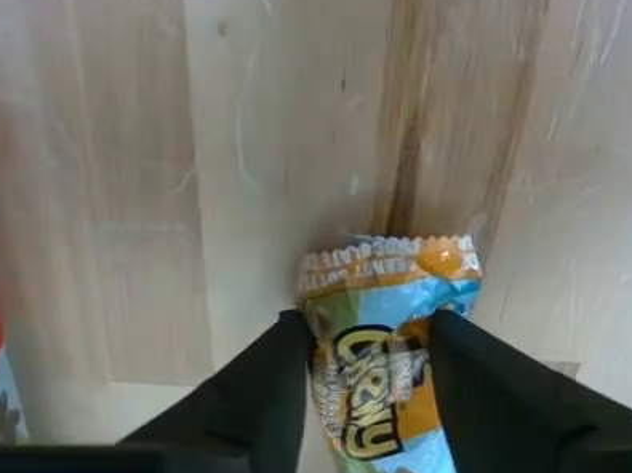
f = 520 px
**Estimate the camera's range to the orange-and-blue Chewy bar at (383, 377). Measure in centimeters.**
10 cm

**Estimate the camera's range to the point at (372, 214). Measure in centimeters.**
10 cm

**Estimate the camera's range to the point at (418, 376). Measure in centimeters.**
10 cm

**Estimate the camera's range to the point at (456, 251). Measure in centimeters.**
10 cm

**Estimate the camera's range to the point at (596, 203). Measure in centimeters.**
10 cm

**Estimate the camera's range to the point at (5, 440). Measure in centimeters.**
11 cm

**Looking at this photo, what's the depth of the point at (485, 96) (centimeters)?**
9 cm

